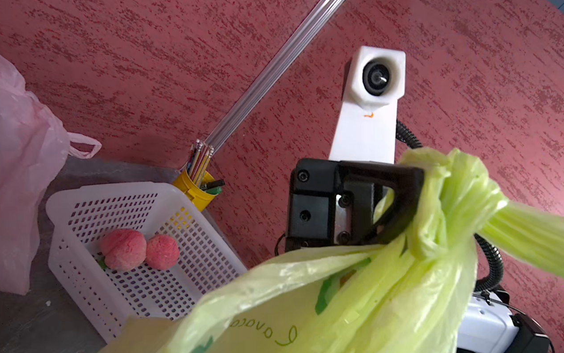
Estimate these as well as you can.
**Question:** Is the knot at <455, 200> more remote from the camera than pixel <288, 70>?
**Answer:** no

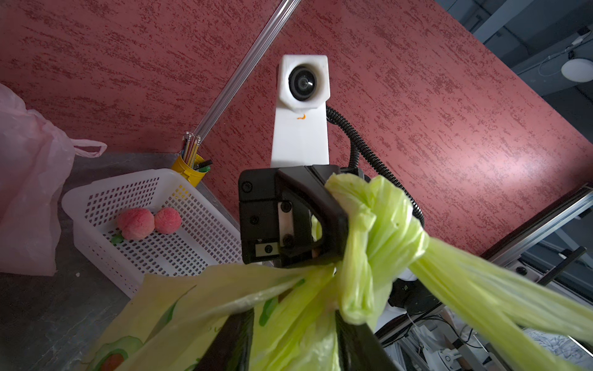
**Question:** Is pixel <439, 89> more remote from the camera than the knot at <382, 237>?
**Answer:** yes

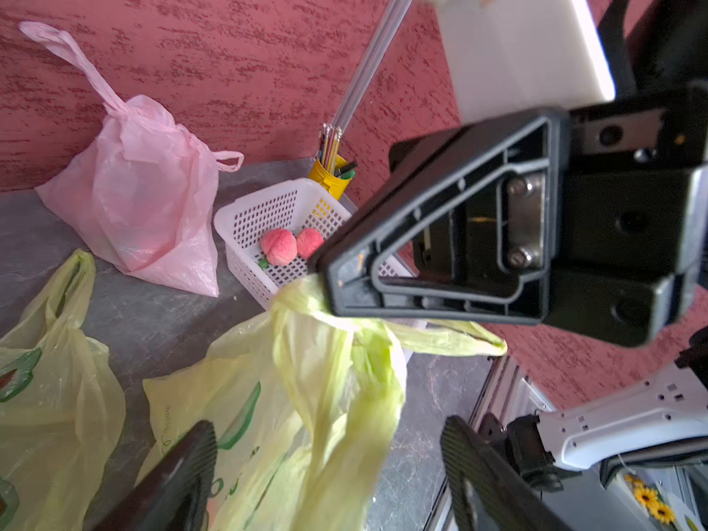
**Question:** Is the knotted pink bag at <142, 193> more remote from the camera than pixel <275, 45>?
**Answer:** no

